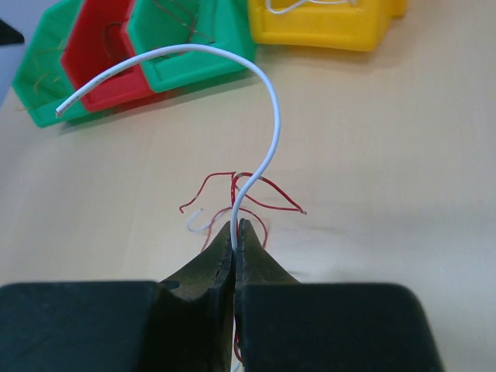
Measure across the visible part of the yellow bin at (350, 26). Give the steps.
Physical size ~ 11.6 cm
Edges: (250, 25), (388, 25)
Size in the image = 388 - 250 = 138 px
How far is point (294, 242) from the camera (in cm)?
22.9
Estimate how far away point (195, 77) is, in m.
0.313
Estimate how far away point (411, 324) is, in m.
0.031
